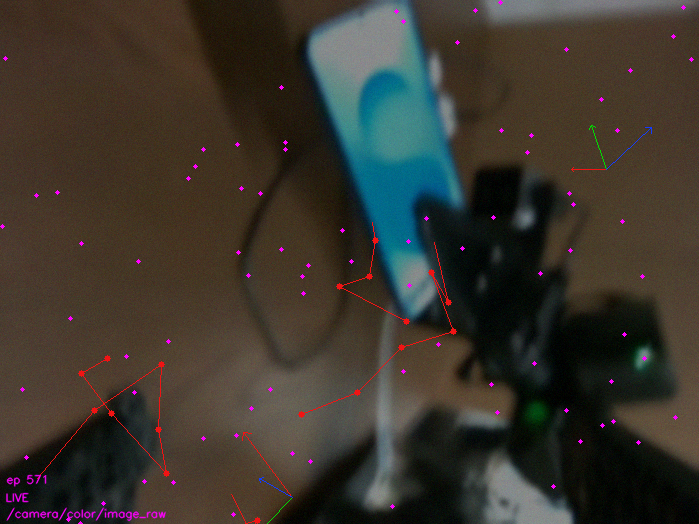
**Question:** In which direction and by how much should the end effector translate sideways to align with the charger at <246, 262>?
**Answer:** About 8.5 cm left, I think.

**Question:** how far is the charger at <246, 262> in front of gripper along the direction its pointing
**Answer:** 25.2 cm more.

